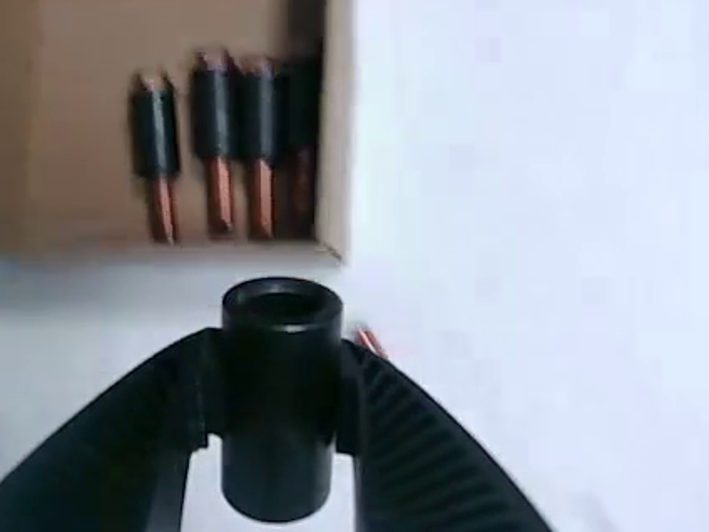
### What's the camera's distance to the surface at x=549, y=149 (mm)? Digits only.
301

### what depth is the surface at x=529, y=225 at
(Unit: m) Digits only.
0.299

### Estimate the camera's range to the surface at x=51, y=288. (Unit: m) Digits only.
0.323

